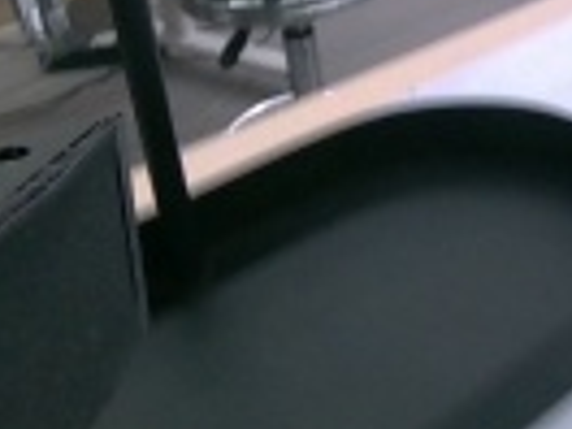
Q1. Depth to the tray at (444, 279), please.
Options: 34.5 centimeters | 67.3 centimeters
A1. 34.5 centimeters

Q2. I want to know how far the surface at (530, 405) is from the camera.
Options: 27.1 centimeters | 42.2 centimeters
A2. 27.1 centimeters

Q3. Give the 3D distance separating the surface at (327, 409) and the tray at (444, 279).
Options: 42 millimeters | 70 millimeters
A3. 70 millimeters

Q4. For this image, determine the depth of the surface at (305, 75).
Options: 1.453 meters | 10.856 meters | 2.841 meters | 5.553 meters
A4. 1.453 meters

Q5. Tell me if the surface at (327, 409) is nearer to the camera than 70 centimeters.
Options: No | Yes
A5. Yes

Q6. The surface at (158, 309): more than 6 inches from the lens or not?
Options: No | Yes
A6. Yes

